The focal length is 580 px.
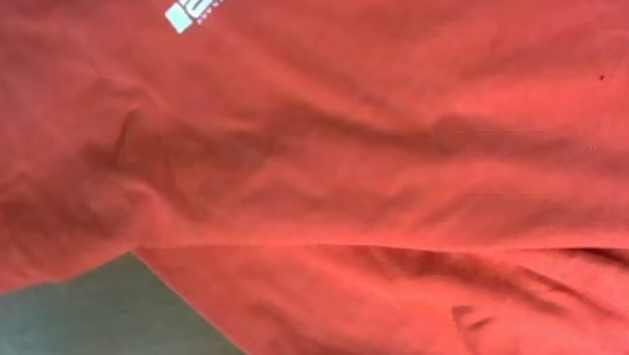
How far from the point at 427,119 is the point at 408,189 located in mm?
42

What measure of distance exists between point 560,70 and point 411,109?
8.5 centimetres

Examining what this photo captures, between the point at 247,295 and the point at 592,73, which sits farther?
the point at 247,295

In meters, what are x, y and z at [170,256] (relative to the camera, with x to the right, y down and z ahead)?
(-0.093, 0.052, 0.371)

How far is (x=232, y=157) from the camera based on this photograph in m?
0.357

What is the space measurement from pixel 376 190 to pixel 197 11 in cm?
15.0

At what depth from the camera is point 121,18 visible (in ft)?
1.156

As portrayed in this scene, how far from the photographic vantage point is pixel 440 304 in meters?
0.355

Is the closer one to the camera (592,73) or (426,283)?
(592,73)

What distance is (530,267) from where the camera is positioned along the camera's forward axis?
0.345 meters

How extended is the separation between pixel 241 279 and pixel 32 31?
0.659 ft

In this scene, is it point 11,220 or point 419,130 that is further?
point 11,220

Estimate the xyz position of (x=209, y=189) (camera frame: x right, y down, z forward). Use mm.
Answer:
(-65, 8, 358)

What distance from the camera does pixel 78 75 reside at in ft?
1.183

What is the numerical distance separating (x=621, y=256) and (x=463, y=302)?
0.096 m

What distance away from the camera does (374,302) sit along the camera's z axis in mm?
359

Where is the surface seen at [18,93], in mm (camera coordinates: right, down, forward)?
(-187, -53, 367)

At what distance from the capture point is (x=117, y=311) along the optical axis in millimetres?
383

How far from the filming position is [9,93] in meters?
0.367

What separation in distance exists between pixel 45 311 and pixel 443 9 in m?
0.324

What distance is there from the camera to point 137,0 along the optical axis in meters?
0.350
